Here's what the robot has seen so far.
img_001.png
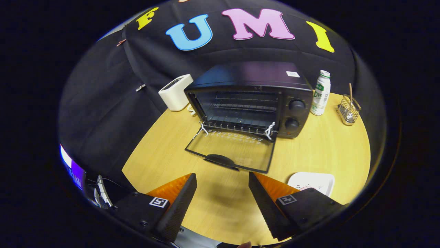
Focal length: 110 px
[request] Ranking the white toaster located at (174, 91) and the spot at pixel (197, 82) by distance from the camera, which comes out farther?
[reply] white toaster located at (174, 91)
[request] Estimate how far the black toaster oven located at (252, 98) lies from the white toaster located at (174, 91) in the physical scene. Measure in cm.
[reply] 37.8
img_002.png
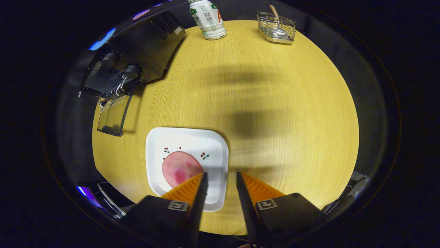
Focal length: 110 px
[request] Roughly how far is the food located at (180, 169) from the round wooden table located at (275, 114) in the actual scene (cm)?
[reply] 18.1
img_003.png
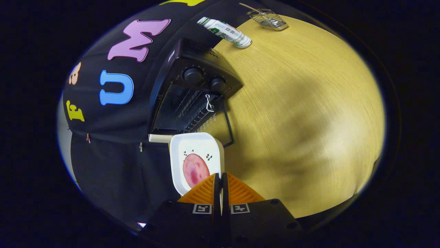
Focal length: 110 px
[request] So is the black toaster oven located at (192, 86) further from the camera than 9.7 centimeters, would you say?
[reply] yes
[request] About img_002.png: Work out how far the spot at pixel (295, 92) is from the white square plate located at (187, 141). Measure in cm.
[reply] 19.8
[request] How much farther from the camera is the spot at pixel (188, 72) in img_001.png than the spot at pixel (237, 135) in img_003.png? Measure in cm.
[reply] 41.0
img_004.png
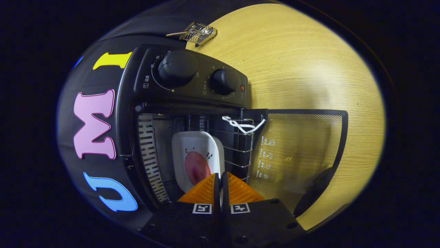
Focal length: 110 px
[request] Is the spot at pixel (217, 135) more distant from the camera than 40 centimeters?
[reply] no
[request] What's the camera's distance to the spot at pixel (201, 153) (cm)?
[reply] 17.3
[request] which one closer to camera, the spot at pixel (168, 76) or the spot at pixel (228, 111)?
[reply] spot at pixel (168, 76)
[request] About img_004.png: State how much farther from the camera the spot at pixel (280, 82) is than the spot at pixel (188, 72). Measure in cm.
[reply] 7.2
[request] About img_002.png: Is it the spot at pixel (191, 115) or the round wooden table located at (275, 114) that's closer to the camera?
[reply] round wooden table located at (275, 114)
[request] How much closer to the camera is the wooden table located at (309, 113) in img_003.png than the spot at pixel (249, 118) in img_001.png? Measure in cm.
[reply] 19.6
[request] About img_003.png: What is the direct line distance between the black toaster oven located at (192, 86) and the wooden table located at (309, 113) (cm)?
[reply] 24.5
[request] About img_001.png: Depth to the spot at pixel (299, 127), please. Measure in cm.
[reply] 25.0
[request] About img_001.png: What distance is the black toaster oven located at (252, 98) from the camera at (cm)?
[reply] 39.8
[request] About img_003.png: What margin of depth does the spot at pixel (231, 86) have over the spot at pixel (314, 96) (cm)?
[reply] 10.4
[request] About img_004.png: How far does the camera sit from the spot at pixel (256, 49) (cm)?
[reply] 16.9
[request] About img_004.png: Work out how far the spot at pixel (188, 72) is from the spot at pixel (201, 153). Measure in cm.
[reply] 13.5
